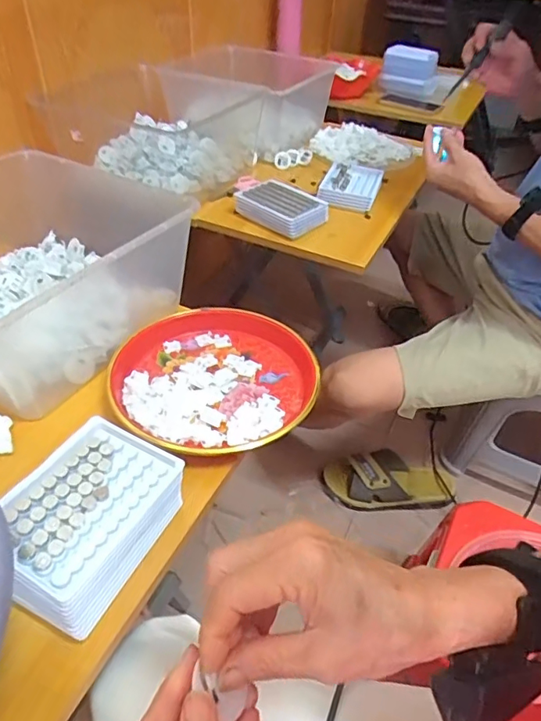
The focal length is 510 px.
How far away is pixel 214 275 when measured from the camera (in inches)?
51.59

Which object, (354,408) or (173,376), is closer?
(173,376)

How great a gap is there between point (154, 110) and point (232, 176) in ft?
0.72

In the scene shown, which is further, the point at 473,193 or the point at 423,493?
the point at 423,493

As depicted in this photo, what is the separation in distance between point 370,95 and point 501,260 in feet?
2.24

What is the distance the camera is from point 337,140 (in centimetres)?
104.5

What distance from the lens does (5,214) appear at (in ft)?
2.29

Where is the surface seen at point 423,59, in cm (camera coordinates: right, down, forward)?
(37.0, -72.8, 123.4)

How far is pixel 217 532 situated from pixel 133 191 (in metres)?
0.62

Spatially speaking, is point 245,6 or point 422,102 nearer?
point 245,6

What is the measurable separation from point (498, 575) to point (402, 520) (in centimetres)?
78.1

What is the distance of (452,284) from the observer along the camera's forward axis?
1.10m

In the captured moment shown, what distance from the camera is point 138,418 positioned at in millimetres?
511

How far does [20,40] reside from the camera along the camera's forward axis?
2.502 ft

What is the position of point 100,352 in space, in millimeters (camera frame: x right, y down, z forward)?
(-189, -9, 567)

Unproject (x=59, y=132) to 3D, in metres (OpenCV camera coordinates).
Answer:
(-0.359, -0.388, 0.868)

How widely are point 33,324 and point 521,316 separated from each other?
72.2cm

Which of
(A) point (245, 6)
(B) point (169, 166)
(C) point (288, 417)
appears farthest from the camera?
(A) point (245, 6)

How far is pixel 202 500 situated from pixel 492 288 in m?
0.65

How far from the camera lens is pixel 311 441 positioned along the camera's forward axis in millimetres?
1146

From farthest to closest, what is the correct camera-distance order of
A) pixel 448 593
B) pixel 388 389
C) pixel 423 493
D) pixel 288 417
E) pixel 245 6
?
pixel 245 6 → pixel 423 493 → pixel 388 389 → pixel 288 417 → pixel 448 593

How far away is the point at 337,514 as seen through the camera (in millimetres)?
1030

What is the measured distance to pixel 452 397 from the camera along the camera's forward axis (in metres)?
0.78
